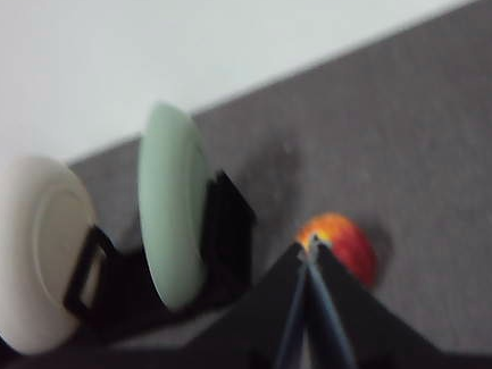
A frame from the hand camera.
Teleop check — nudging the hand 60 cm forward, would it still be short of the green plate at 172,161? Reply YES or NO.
NO
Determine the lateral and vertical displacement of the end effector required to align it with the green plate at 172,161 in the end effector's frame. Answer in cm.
Go 11.3 cm left and 8.3 cm down.
